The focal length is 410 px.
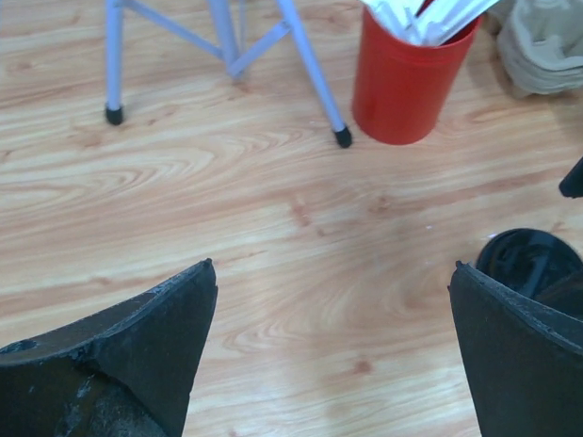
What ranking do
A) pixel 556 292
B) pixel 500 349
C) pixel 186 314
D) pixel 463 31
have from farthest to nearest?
pixel 463 31
pixel 556 292
pixel 186 314
pixel 500 349

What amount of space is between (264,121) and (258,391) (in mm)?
296

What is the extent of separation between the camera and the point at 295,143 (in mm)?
478

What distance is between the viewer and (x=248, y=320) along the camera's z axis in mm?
406

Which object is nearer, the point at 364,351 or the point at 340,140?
the point at 364,351

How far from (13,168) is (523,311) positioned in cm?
54.1

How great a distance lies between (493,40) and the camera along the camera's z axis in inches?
20.48

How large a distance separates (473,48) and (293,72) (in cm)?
24.1

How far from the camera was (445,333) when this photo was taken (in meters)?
0.387

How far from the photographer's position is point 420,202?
0.440m

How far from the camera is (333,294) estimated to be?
1.345 feet

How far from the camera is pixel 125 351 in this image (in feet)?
0.289

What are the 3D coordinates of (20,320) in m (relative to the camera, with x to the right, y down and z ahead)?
(-0.261, 0.099, 0.422)

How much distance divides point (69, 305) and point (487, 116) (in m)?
0.507

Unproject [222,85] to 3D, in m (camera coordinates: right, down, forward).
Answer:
(-0.083, -0.164, 0.514)

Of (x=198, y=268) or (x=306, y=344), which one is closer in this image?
(x=198, y=268)

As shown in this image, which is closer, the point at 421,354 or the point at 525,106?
the point at 421,354

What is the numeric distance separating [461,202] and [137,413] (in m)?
0.415

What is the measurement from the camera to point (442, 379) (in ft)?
1.222

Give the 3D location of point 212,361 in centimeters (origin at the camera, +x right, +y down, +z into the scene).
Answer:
(-7.4, 13.6, 39.5)

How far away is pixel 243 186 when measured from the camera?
1.512 feet

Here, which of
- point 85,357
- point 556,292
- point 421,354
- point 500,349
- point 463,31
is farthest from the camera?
point 421,354

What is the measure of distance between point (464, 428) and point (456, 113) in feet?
1.144
